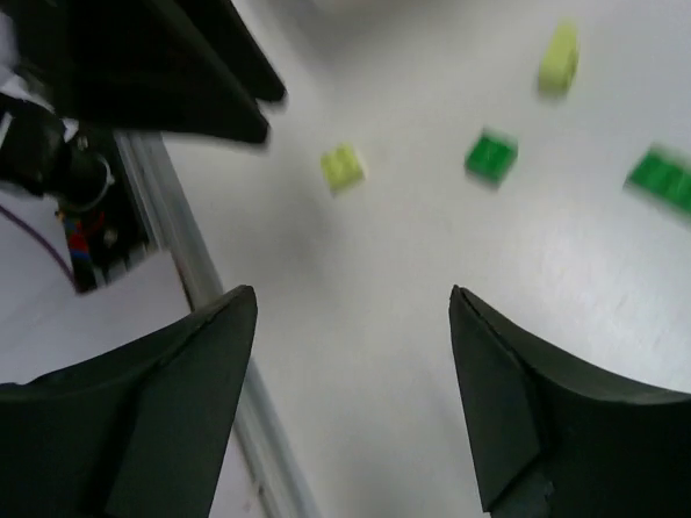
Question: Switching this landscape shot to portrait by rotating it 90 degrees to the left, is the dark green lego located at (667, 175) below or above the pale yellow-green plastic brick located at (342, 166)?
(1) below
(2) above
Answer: 2

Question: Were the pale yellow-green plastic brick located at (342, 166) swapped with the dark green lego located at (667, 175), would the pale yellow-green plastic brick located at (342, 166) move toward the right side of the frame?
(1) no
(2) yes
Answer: 2

